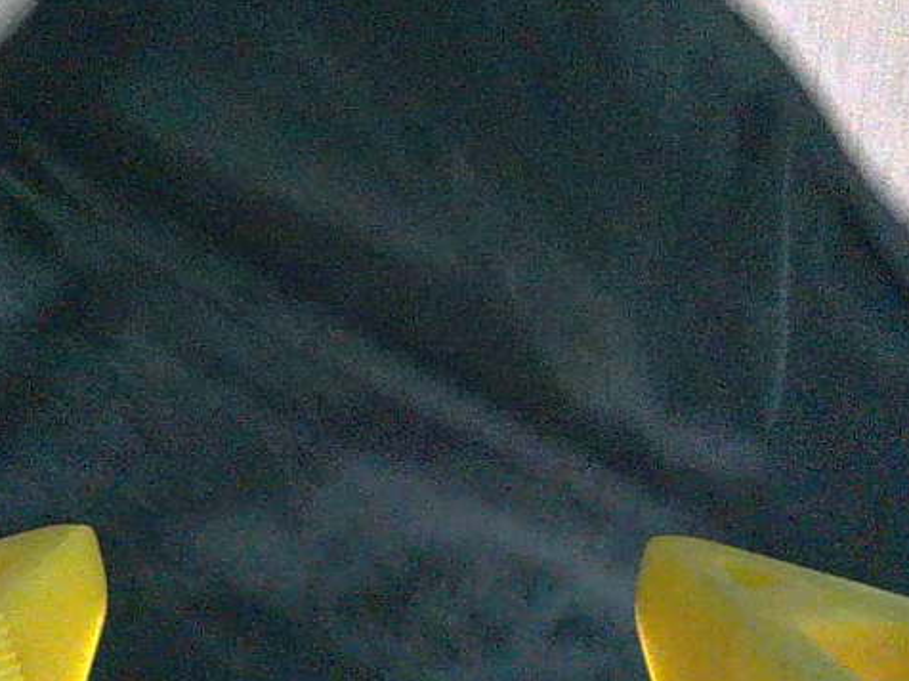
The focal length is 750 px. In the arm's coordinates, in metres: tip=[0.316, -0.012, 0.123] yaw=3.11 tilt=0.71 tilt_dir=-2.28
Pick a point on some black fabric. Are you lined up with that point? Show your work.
Black fabric: at (382, 254)
Going straight down, the gripper lands at: (164, 455)
Error right in the image ≈ 0.063 m
Error up in the image ≈ 0.056 m
Image right, in the arm's axes = (cos(yaw), sin(yaw)) = (cos(3.11), sin(3.11)) = (-1.000, 0.032)
Image up, in the arm's axes = (-sin(yaw), cos(yaw)) = (-0.032, -1.000)
Move = error right × image right + error up × image up = 0.063 × (-1.000, 0.032) + 0.056 × (-0.032, -1.000) = (-0.065, -0.054) m
New position = tip + move = (0.316, -0.012) + (-0.065, -0.054) = (0.251, -0.066) m
Length of the move = √((-0.065)² + (-0.054)²) = 0.085 m
Lined up (within 0.02 m)? 0.085 ≥ 0.02, so no
